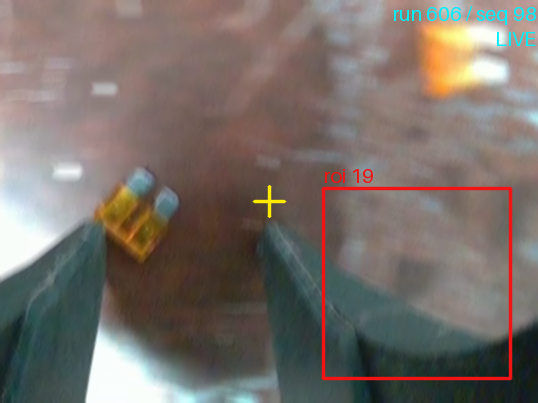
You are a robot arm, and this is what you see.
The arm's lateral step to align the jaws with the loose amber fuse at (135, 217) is 8 mm to the left.
